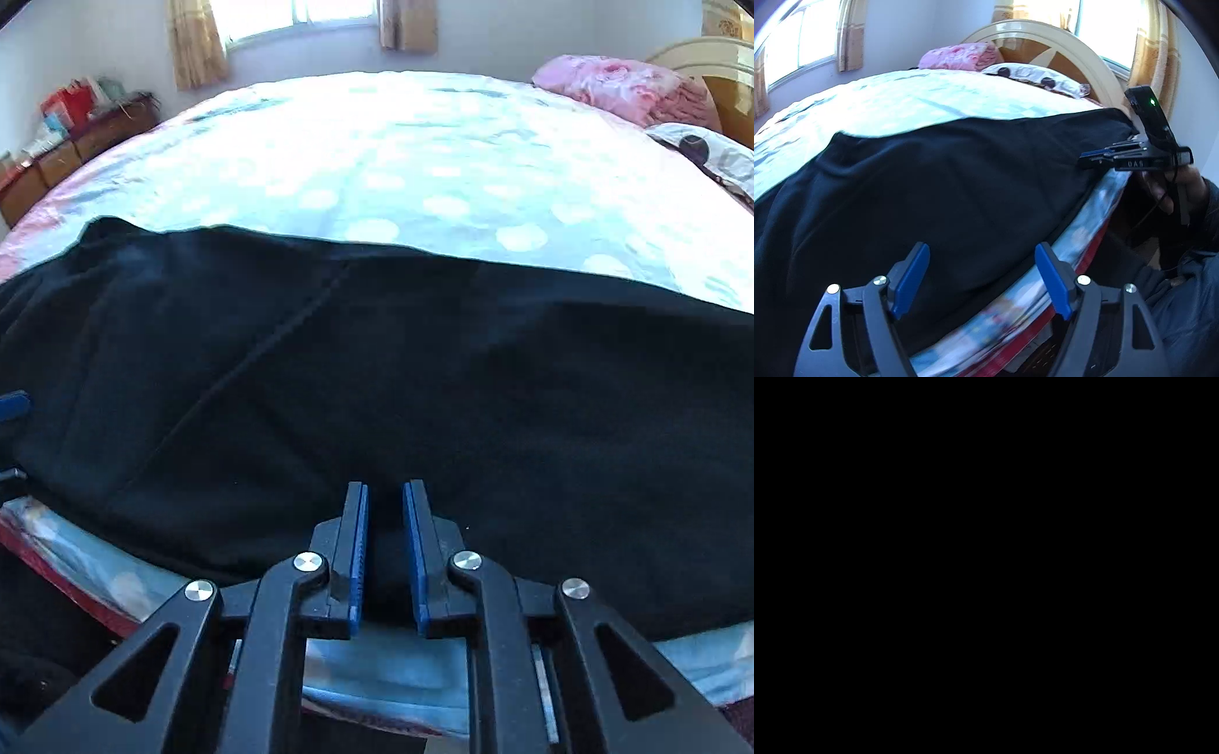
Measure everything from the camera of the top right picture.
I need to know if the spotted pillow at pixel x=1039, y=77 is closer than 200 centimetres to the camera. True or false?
true
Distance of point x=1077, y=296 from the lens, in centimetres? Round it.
It's 6 centimetres away.
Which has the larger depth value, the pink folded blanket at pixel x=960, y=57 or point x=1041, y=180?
The pink folded blanket at pixel x=960, y=57 is further.
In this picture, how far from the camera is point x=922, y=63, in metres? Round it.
It's about 1.06 metres away.
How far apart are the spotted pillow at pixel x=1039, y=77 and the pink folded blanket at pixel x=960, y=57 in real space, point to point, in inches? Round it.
24 inches
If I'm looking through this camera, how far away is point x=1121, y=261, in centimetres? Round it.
It's about 19 centimetres away.
